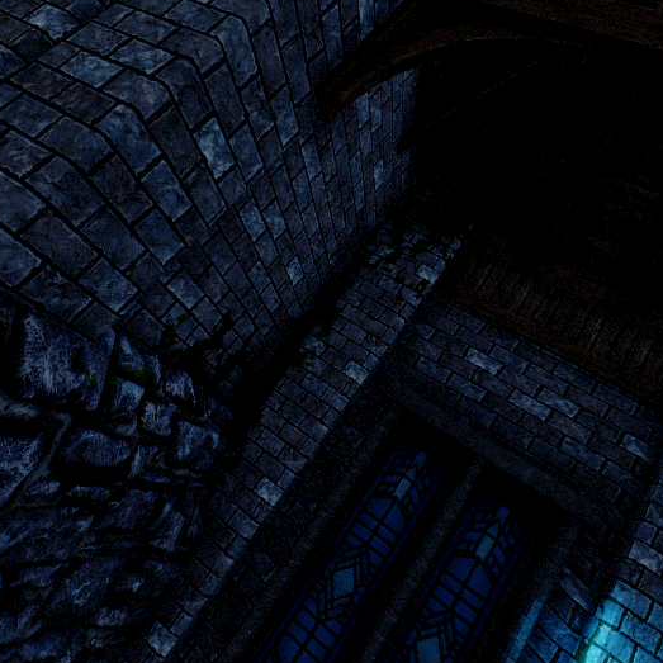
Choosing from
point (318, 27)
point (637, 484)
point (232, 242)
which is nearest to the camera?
point (318, 27)

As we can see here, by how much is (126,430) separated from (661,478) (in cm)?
451

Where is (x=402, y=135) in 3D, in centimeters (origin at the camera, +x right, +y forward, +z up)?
(82, 467, 224)

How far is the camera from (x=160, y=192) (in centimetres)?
220

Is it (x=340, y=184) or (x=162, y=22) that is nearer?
(x=162, y=22)

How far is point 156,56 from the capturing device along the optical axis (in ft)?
6.76

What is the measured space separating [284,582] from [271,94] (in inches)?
158

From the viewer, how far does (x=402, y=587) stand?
359 cm

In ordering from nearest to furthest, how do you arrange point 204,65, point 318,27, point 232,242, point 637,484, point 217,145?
point 204,65 → point 217,145 → point 318,27 → point 232,242 → point 637,484

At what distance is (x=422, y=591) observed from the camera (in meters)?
3.93

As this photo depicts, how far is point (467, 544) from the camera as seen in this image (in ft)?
13.3

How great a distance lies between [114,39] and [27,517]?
2.52 metres

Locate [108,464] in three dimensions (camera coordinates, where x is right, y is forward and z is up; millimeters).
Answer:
(-1399, 2621, -844)

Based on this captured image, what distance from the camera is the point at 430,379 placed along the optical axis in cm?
451

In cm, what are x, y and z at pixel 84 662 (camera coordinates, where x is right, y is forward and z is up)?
(-199, 332, -268)

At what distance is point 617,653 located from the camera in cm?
301

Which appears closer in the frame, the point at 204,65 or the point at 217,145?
the point at 204,65

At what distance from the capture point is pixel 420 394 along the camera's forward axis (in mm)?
4453

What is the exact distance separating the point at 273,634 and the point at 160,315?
334 centimetres

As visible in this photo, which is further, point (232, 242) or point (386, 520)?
point (386, 520)

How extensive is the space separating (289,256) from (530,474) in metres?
3.18

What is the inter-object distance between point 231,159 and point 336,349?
2.48 meters

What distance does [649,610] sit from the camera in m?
3.09
